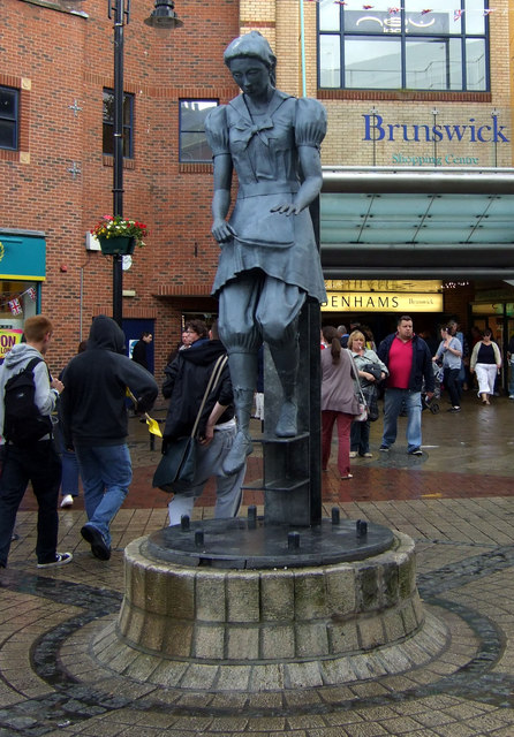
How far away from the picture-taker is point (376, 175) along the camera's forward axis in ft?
56.2

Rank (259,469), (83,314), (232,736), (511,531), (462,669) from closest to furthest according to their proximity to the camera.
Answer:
1. (232,736)
2. (462,669)
3. (511,531)
4. (259,469)
5. (83,314)

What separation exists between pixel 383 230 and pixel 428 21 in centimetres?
530

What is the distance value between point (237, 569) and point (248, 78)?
2.54 metres

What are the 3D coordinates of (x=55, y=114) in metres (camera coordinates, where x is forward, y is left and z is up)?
(18.19, 4.40, 5.56)

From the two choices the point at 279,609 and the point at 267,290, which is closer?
the point at 279,609

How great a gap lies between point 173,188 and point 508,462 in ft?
41.4

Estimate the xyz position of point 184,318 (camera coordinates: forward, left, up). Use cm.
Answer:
(2128, 184, 128)

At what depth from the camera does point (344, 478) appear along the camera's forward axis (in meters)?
9.72

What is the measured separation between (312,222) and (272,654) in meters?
2.46

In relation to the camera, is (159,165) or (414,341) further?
(159,165)

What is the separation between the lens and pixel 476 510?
7652 millimetres

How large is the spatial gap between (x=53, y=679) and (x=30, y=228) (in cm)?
1521

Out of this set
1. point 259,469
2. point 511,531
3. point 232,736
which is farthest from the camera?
point 259,469

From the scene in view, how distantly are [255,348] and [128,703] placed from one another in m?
1.89

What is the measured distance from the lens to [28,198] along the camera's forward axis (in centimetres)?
1777

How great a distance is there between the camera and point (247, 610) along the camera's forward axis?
369 centimetres

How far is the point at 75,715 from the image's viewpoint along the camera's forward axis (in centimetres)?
342

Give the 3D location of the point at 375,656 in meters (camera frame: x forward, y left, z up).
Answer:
(3.79, -0.54, -1.32)

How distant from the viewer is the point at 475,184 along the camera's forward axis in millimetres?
17250

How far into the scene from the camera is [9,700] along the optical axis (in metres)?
3.58

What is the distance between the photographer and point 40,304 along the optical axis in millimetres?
18031
